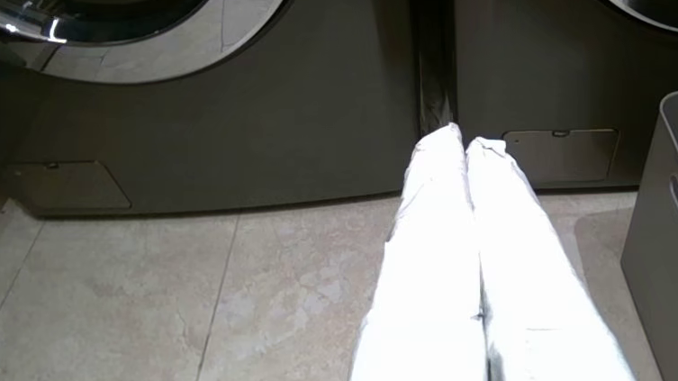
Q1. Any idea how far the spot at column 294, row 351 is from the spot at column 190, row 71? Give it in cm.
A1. approximately 39.8 centimeters

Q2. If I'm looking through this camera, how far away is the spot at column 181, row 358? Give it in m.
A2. approximately 0.857 meters

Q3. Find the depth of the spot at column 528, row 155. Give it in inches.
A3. approximately 33.2 inches

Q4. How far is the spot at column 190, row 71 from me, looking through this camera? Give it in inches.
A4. approximately 29.2 inches

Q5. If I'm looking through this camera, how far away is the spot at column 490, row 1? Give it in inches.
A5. approximately 25.9 inches

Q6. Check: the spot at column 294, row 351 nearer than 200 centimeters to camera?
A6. yes

